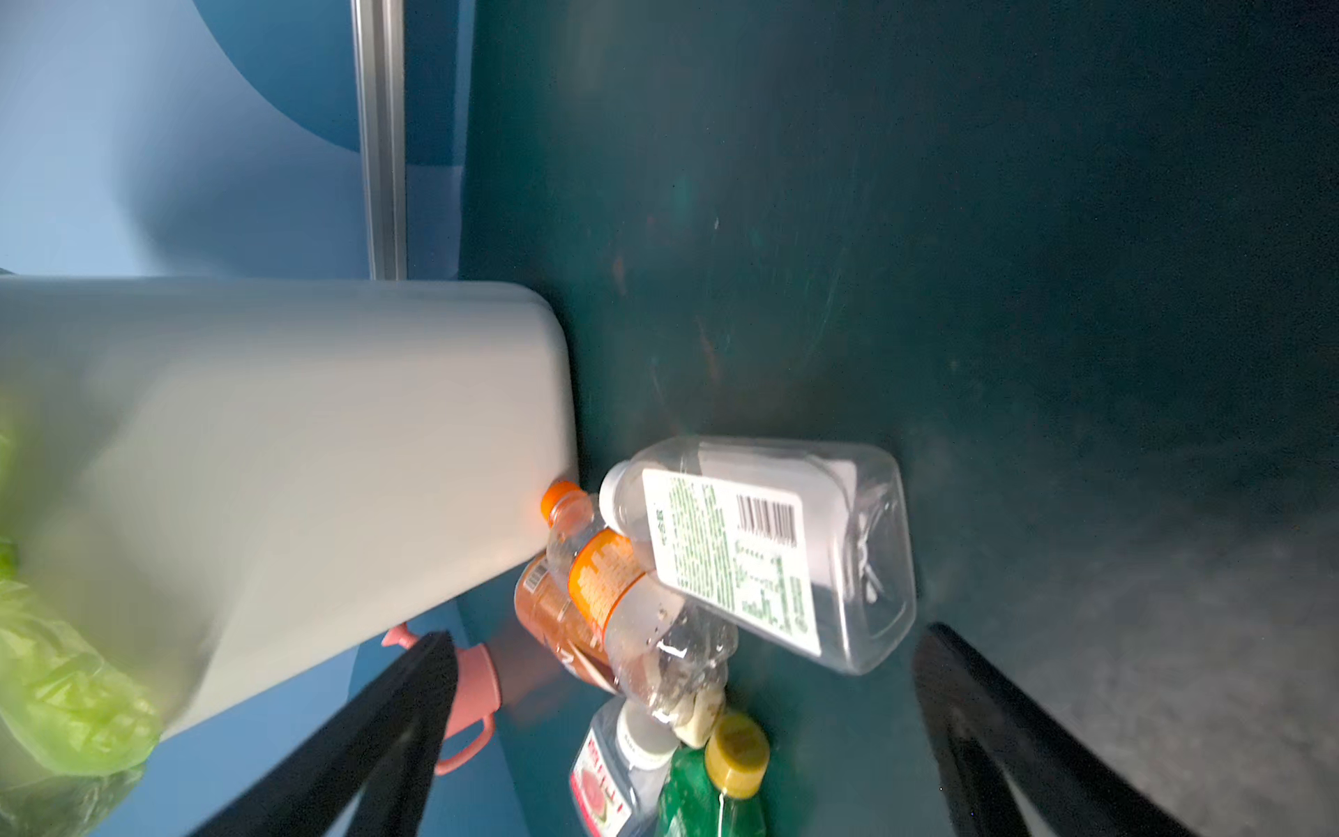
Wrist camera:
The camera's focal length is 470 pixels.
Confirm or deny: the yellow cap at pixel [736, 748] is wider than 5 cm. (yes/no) No.
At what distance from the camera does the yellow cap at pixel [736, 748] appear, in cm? Approximately 23.7 cm.
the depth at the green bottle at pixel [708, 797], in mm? Approximately 246 mm.
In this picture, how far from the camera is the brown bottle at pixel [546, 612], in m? Approximately 0.312 m.
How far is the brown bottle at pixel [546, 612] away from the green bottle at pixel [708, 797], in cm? Approximately 13.7 cm.
